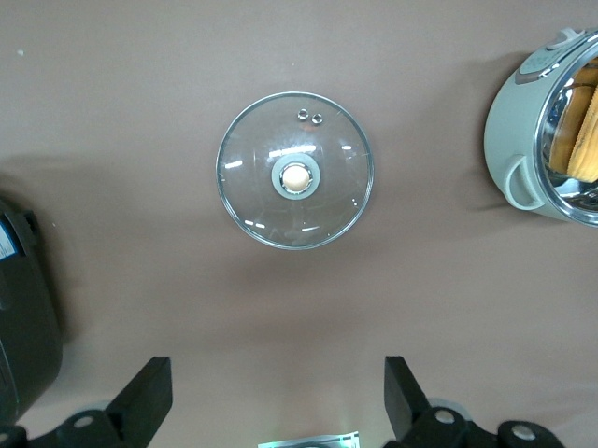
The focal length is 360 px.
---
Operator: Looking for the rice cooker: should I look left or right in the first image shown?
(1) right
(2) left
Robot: 1
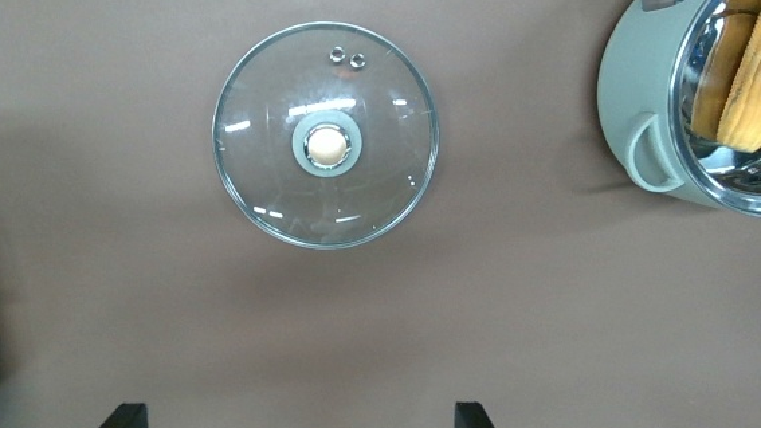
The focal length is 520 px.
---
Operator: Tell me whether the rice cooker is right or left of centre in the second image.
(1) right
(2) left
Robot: 1
